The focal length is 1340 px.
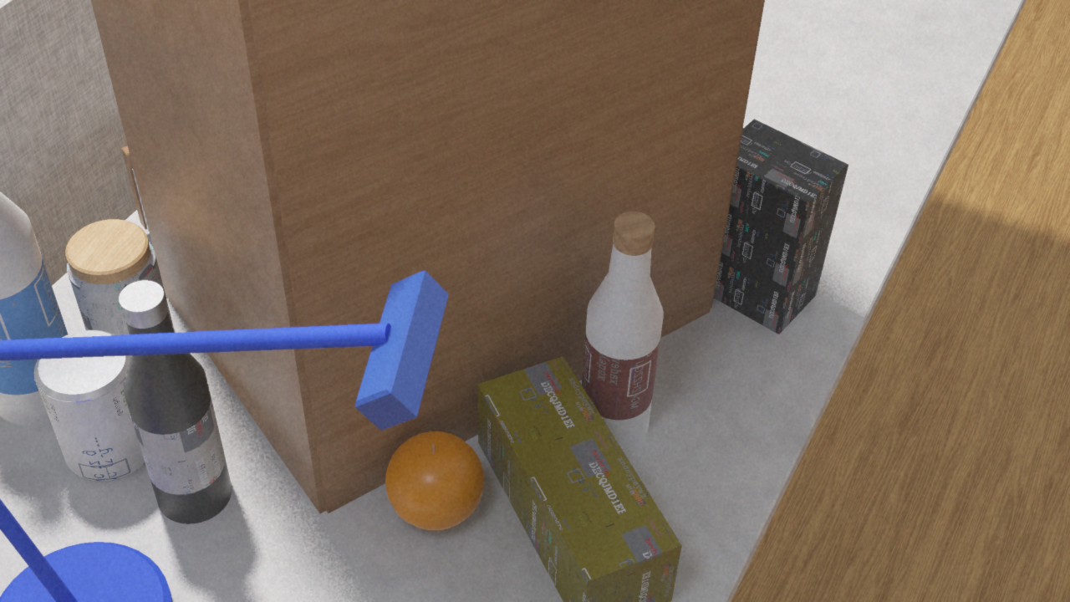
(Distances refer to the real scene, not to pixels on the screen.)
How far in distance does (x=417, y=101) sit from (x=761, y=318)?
0.492 m

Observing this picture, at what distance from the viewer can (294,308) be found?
0.909 meters

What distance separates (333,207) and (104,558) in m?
0.362

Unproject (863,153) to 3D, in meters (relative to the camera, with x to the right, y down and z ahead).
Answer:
(0.347, -0.156, 1.410)

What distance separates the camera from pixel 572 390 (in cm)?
107.2

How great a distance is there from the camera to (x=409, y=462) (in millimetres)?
1031

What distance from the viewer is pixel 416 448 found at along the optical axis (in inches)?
40.86

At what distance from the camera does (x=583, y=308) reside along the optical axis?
1.114 metres

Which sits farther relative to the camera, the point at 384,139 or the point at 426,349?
the point at 384,139

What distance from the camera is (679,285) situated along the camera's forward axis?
118.2cm

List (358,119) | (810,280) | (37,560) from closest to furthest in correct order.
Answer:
(358,119) < (37,560) < (810,280)

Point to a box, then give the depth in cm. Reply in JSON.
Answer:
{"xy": [777, 226], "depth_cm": 114.8}

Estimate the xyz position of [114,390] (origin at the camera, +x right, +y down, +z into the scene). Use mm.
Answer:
(-323, 69, 1029)

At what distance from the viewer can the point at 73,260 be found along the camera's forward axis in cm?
110.4

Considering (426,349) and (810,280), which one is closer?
(426,349)

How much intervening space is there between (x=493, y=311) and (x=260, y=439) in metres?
0.244

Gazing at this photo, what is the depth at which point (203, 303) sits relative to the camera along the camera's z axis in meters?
1.121

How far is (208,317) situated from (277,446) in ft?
0.410
